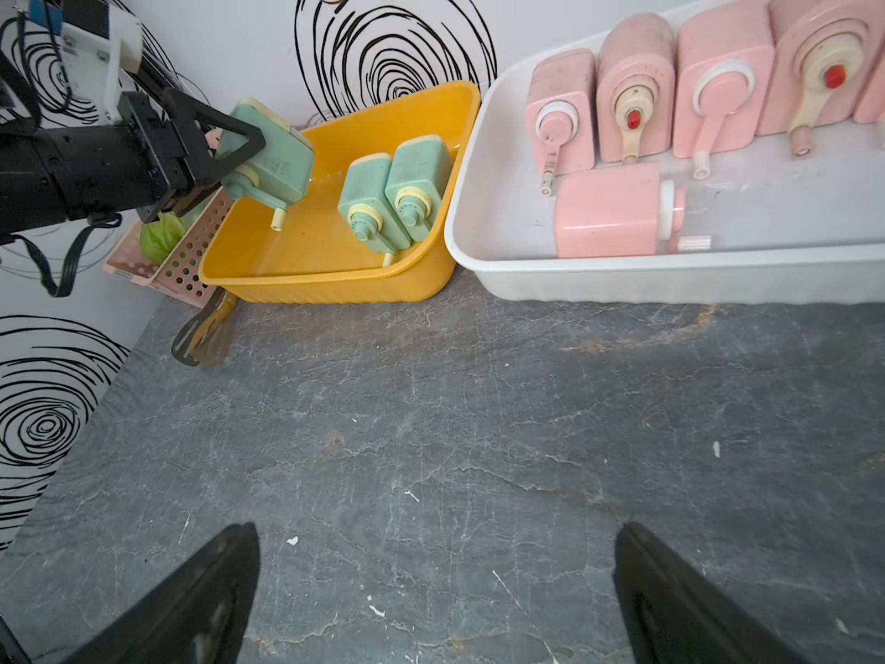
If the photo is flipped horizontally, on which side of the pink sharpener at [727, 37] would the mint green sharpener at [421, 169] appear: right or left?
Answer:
Right.
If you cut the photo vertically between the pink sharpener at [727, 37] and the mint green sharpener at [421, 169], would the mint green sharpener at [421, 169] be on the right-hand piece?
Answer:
No.
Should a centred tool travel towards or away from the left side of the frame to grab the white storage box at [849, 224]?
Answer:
Away from.
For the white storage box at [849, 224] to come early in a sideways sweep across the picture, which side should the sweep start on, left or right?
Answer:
Right.
